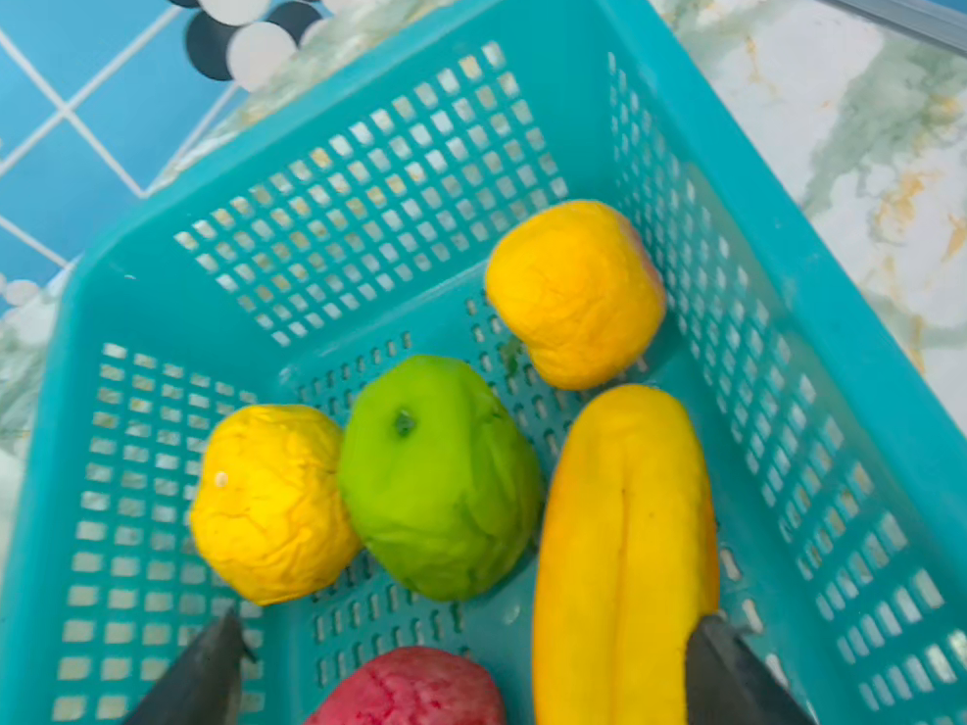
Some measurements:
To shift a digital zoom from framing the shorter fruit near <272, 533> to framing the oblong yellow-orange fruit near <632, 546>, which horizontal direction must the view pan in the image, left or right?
Right.
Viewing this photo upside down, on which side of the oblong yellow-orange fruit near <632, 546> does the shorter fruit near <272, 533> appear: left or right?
Right.
